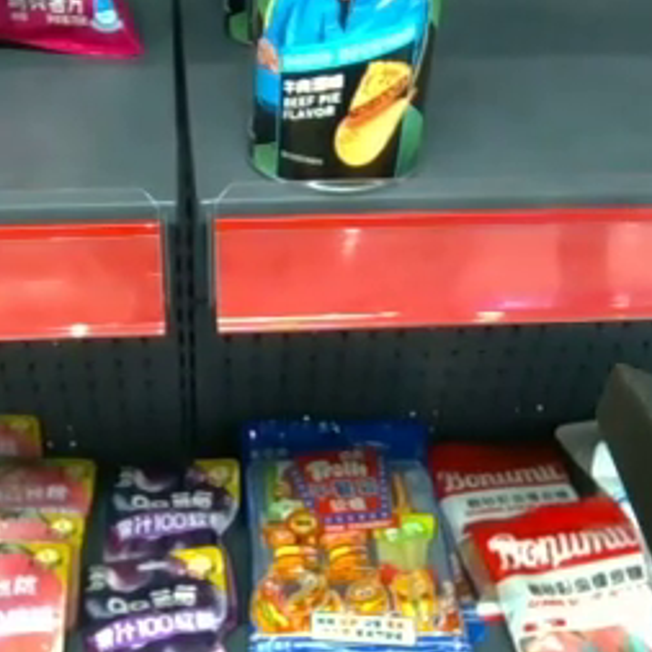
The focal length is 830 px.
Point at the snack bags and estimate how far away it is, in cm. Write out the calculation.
Position in the image: (163, 624)
Edge pixels: (83, 606), (235, 606)
Size in pixels = 235 - 83 = 152 px
Real size ≈ 11.8 cm
Depth = focal length * real size / size in pixels = 830 * 11.8 / 152 = 64.4 cm
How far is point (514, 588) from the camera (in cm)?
63.4
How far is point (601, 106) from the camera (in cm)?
35.3
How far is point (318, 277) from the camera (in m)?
0.29
